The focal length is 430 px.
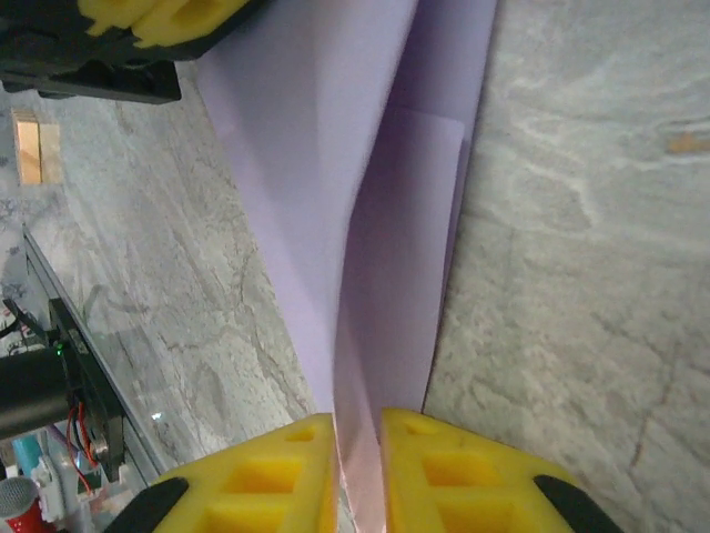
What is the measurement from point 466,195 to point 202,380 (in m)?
0.145

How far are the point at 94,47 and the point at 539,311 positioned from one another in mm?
97

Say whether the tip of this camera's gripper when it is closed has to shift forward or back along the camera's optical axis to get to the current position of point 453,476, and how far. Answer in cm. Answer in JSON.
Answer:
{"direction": "back", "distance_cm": 2.1}

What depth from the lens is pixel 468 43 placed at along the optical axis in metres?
0.070

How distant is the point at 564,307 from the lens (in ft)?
0.219

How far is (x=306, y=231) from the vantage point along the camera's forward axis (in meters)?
0.110

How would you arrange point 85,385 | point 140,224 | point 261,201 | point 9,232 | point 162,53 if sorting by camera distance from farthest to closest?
point 9,232
point 85,385
point 140,224
point 261,201
point 162,53

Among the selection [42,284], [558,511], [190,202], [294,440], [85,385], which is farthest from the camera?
[42,284]

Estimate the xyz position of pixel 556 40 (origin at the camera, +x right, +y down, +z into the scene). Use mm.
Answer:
(29, -33, 62)

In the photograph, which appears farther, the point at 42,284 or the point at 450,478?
the point at 42,284

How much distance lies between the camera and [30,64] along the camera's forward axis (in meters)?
0.080

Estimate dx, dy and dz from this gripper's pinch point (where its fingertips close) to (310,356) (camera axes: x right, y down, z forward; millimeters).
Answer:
(-14, -11, 25)

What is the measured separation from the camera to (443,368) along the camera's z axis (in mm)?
86

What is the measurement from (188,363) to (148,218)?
0.070m

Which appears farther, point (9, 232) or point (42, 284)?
point (9, 232)

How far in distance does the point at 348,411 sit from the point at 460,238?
0.046 meters

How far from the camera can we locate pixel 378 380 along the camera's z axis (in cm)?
9.3

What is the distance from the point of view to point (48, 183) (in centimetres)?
38.3

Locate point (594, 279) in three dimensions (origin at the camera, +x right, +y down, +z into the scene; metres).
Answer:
(0.035, 0.002, 0.063)

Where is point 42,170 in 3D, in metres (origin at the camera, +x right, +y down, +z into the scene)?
(-0.286, -0.088, 0.391)

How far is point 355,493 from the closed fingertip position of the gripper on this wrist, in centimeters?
1.9

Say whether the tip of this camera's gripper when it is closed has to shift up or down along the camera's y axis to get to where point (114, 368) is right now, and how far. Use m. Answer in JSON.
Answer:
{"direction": "down", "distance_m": 0.033}

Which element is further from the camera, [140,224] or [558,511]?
[140,224]

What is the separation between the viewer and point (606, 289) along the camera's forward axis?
0.203ft

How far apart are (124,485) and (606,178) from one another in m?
0.370

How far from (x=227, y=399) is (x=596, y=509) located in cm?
13.5

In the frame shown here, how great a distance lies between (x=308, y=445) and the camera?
2.93 inches
